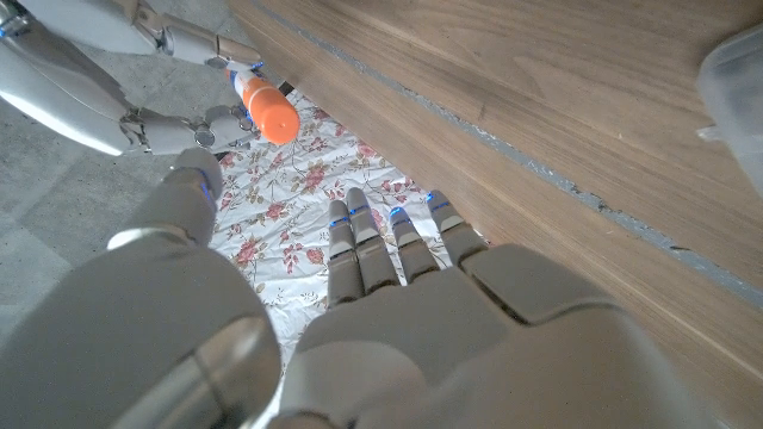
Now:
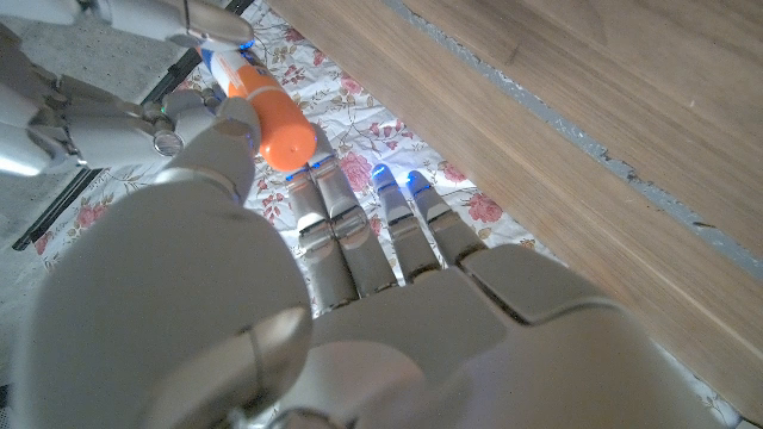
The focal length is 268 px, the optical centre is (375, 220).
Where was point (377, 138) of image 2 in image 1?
[388, 193]
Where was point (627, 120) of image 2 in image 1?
[580, 156]
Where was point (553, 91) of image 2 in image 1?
[519, 137]
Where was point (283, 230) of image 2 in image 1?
[299, 277]
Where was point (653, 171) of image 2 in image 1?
[617, 199]
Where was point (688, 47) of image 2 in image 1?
[598, 93]
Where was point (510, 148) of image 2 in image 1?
[500, 192]
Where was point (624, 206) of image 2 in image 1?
[608, 238]
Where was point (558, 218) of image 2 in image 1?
[559, 259]
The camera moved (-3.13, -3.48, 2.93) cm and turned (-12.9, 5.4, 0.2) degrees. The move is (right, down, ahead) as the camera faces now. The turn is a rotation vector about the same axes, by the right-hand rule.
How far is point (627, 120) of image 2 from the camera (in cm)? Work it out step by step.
Same point in image 1: (580, 156)
Lens distortion: small, but non-square pixels can throw off triangulation
Depth by eye ≈ 19.2 cm
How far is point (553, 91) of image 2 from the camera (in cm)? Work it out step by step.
Same point in image 1: (519, 137)
Lens distortion: small, but non-square pixels can throw off triangulation
Depth by eye ≈ 22.0 cm
